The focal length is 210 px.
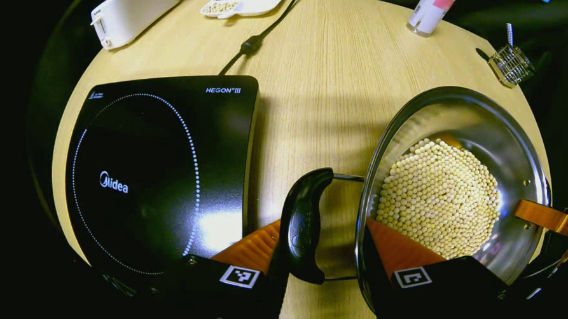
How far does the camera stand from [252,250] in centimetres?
10.3

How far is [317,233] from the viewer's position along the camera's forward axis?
10.4 centimetres

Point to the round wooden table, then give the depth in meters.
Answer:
[328, 62], 0.232 meters

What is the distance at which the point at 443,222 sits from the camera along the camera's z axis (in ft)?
0.481

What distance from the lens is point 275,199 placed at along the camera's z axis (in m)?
0.182

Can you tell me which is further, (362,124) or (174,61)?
(174,61)

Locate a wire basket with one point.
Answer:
(511,63)

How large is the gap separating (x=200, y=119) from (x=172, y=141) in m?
0.031

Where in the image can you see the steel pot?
(516, 157)

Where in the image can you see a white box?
[134, 5]

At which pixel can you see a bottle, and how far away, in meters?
[432,5], 0.182 meters

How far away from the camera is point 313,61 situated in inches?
9.18

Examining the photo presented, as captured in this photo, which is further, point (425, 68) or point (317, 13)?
point (317, 13)

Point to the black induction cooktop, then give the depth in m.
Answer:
(156,170), 0.144 m

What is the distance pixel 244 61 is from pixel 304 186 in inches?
8.38

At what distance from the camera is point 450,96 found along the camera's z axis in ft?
0.410

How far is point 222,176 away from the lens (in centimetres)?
14.2

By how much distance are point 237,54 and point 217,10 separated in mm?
189

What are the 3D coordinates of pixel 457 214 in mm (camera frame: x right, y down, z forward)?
(171, 74, 146)

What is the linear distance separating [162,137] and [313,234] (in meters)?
0.142

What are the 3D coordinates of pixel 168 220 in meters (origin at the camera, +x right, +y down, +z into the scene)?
(-0.092, 0.055, 0.134)

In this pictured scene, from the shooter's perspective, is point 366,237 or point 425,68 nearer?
point 366,237

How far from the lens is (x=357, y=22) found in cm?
26.8
